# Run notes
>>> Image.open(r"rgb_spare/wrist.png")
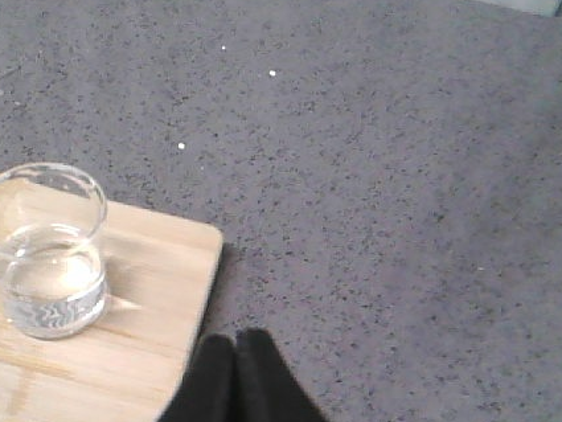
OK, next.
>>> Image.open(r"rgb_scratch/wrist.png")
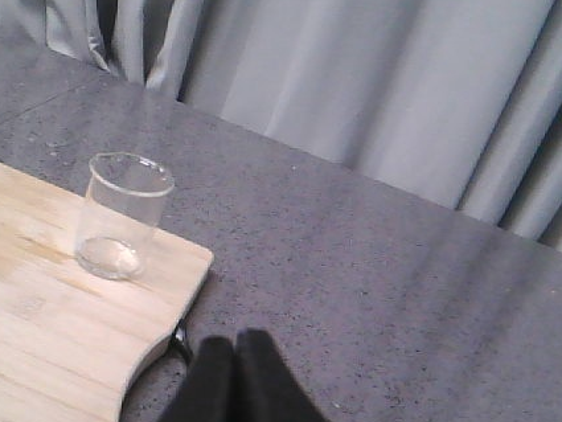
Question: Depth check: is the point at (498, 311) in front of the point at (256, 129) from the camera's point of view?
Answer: Yes.

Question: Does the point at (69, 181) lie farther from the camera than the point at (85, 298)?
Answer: Yes.

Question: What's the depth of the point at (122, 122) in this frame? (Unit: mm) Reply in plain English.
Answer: Roughly 633 mm from the viewpoint.

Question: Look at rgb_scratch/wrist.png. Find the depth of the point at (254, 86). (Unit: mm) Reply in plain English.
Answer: 755 mm or so.

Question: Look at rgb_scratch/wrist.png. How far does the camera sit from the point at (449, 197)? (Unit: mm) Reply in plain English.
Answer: About 745 mm from the camera.

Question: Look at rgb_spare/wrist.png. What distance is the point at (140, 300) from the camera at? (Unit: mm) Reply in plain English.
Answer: Roughly 286 mm.

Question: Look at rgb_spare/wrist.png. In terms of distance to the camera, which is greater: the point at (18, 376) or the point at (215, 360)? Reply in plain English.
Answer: I think the point at (18, 376).

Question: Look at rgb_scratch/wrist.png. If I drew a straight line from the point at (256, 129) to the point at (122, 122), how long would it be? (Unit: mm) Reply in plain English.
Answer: About 183 mm, straight-line.

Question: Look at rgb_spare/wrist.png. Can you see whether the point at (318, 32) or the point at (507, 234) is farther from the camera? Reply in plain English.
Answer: The point at (318, 32) is further.

